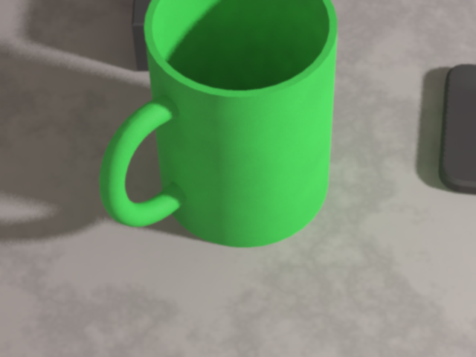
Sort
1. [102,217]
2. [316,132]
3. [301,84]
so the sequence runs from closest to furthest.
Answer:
[301,84] < [316,132] < [102,217]

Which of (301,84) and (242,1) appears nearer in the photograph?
(301,84)

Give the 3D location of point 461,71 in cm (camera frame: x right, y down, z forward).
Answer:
(10.4, -5.0, 61.2)

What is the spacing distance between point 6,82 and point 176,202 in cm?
12.6

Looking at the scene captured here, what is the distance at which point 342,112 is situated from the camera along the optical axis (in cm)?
60.9

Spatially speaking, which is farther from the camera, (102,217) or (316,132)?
(102,217)

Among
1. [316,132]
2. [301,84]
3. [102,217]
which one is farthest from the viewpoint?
[102,217]

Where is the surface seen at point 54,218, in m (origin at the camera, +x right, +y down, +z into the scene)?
(-0.080, 0.017, 0.576)

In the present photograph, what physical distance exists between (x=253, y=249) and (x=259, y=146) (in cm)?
6.9

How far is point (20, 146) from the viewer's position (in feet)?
1.971

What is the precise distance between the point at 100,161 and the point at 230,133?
11.0cm

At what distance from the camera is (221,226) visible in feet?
1.820

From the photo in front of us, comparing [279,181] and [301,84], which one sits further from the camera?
[279,181]

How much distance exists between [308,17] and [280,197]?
0.243 ft

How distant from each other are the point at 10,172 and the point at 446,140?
19.5 centimetres

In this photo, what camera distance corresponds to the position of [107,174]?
1.654 ft

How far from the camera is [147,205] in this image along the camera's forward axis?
0.542m

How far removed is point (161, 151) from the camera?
547 millimetres

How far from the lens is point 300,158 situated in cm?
52.8

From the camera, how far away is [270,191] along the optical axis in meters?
0.536

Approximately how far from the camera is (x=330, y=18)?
0.509 m

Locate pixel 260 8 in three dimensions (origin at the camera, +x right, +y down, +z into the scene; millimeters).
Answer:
(9, -71, 549)
